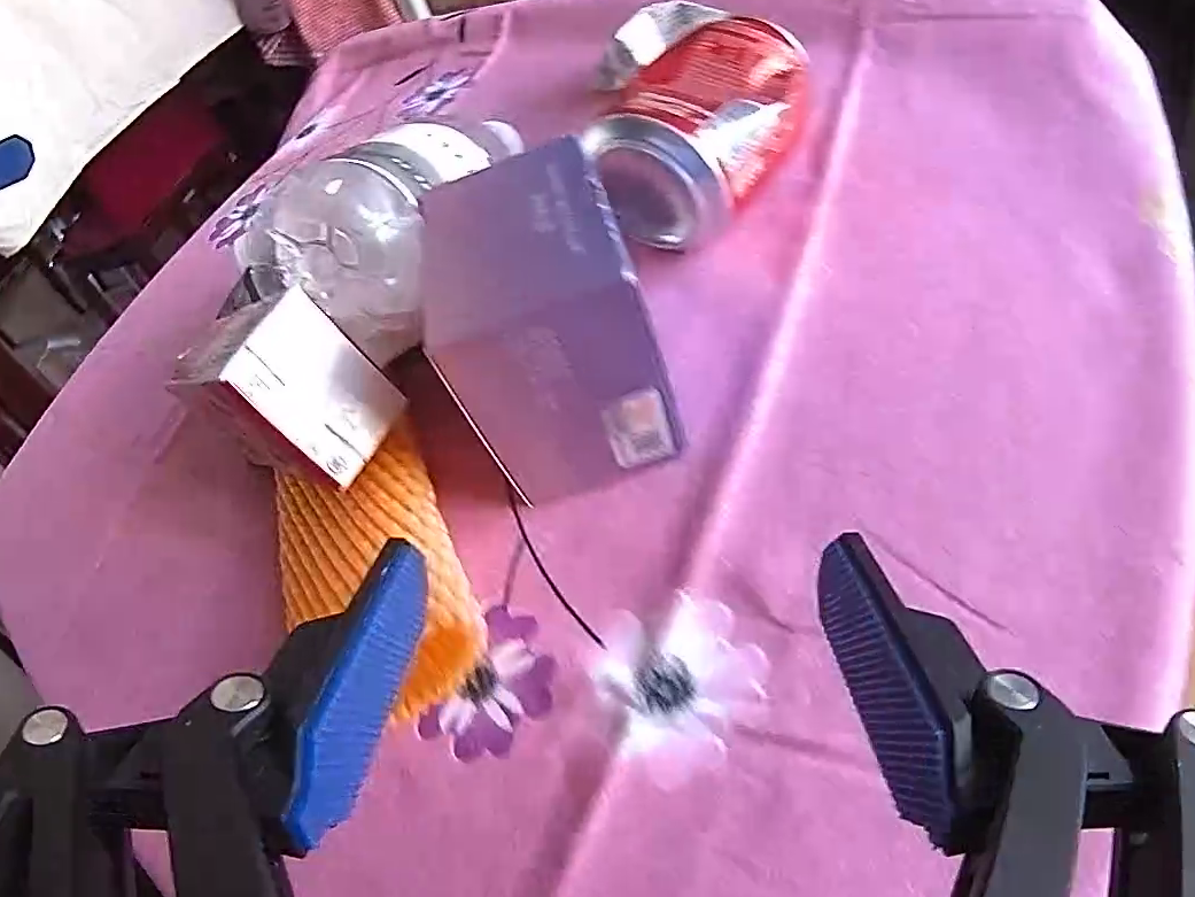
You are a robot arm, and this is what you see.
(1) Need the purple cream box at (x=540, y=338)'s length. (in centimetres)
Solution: 10.3cm
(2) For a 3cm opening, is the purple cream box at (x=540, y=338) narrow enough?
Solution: no
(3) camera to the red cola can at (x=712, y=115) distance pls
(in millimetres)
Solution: 248mm
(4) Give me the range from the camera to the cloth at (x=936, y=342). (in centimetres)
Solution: 22.4cm
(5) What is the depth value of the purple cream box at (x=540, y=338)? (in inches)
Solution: 6.9in
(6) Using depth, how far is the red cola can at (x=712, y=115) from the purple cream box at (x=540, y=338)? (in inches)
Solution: 5.0in
